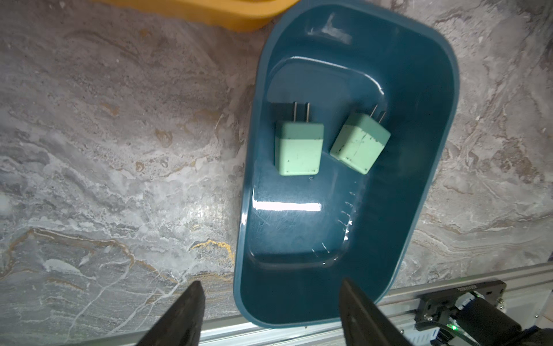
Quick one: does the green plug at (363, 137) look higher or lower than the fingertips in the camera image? The green plug at (363, 137) is higher in the camera image.
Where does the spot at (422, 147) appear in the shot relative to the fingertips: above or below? In the shot, the spot at (422, 147) is above the fingertips.
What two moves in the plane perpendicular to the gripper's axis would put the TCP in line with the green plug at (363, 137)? To center the green plug at (363, 137) on the tool axis, the gripper moves 8.6 centimetres to the right and 3.5 centimetres up.
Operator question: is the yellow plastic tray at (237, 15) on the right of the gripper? Nope.
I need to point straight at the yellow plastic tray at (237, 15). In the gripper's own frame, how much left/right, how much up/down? It's 1.9 centimetres to the left and 11.4 centimetres up in the gripper's frame.
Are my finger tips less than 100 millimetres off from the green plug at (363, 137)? Nope.
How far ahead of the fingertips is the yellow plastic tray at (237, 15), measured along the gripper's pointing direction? It's 6.9 centimetres.
